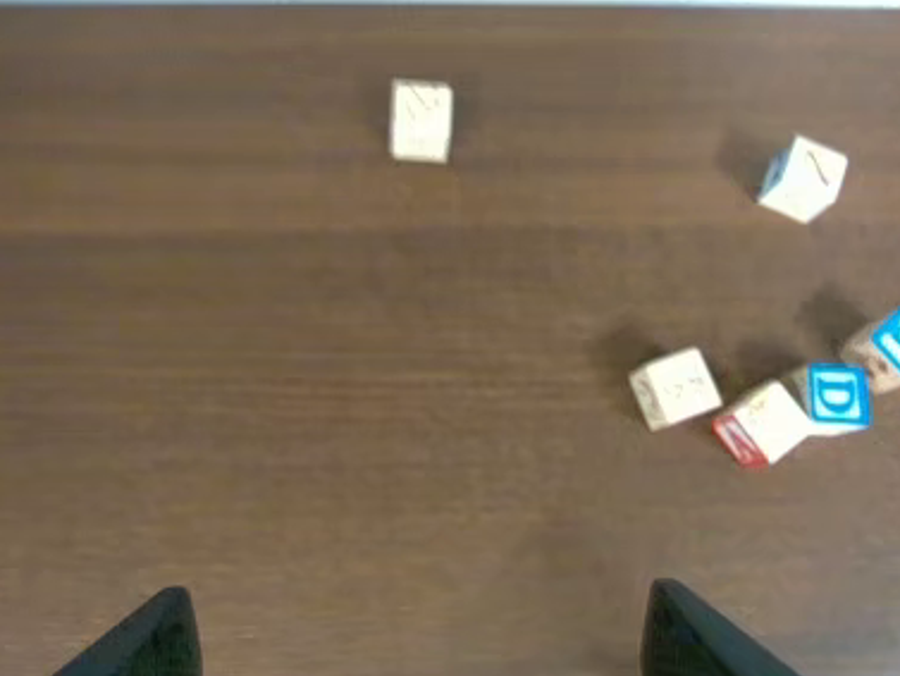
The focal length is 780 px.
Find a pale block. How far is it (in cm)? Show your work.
Location: (421, 99)
Endpoints: (422, 82), (422, 161)
Size in the image = 161 - 82 = 79 px
Physical size ≈ 4.1 cm
Depth = focal length * physical size / size in the image = 780 * 4.1 / 79 = 40.5 cm
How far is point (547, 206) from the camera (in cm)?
43.7
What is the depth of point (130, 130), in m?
0.436
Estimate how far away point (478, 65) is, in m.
0.460
